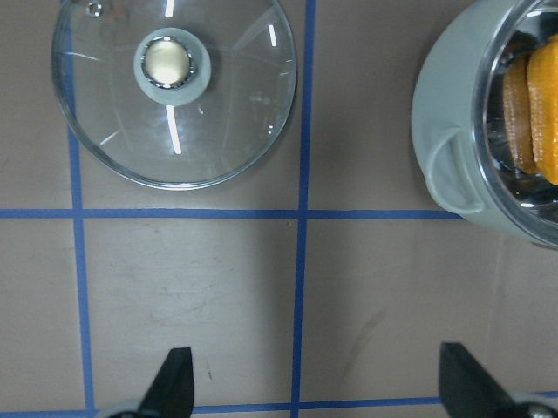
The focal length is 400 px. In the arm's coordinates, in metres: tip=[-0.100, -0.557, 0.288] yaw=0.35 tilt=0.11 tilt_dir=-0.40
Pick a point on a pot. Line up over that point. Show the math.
Pot: at (459, 141)
Going straight down, the gripper lands at: (272, 216)
Error right in the image: about 0.144 m
Error up in the image: about 0.082 m
Image right, in the arm's axes = (cos(yaw), sin(yaw)) = (cos(0.35), sin(0.35)) = (0.939, 0.343)
Image up, in the arm's axes = (-sin(yaw), cos(yaw)) = (-0.343, 0.939)
Move = error right * image right + error up * image up = 0.144 * (0.939, 0.343) + 0.082 * (-0.343, 0.939) = (0.107, 0.126) m
New position = tip + move = (-0.100, -0.557) + (0.107, 0.126) = (0.007, -0.431) m
Length of the move = sqrt(0.107^2 + 0.126^2) = 0.165 m
Already lined up (within 0.02 m)? 0.165 >= 0.02, so no
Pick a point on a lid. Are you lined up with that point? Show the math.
Lid: at (175, 89)
Going straight down, the gripper lands at: (272, 216)
Error right in the image: about -0.088 m
Error up in the image: about 0.129 m
Image right, in the arm's axes = (cos(yaw), sin(yaw)) = (cos(0.35), sin(0.35)) = (0.939, 0.343)
Image up, in the arm's axes = (-sin(yaw), cos(yaw)) = (-0.343, 0.939)
Move = error right * image right + error up * image up = -0.088 * (0.939, 0.343) + 0.129 * (-0.343, 0.939) = (-0.127, 0.091) m
New position = tip + move = (-0.100, -0.557) + (-0.127, 0.091) = (-0.227, -0.466) m
Length of the move = sqrt((-0.127)^2 + 0.091^2) = 0.156 m
Lined up (within 0.02 m)? 0.156 >= 0.02, so no
